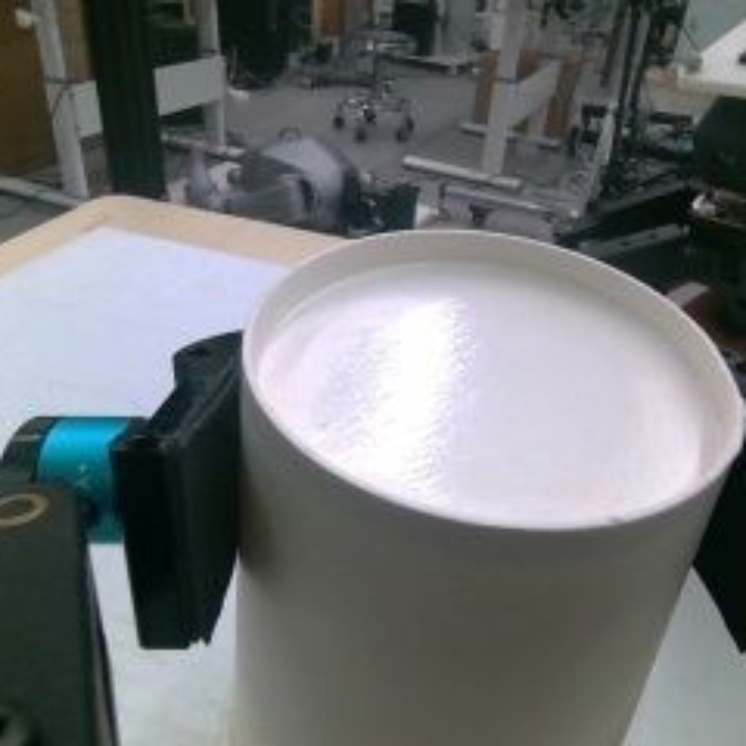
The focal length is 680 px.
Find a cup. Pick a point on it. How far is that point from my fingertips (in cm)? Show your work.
Where the fingertips would meet: at (446, 417), depth ≈ 11.4 cm
Cup: at (495, 411), depth ≈ 8.1 cm
Forward = object depth - fingertip depth = 8.1 - 11.4 = -3.3 cm
Right of the fingertips ≈ 0.3 cm
Down from the fingertips ≈ -0.3 cm
Total distance = √(forward² + right² + down²) = √((-3.3)² + 0.3² + (-0.3)²) = 3.3 cm
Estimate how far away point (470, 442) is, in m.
0.077
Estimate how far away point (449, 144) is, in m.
3.138
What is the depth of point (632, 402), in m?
0.083
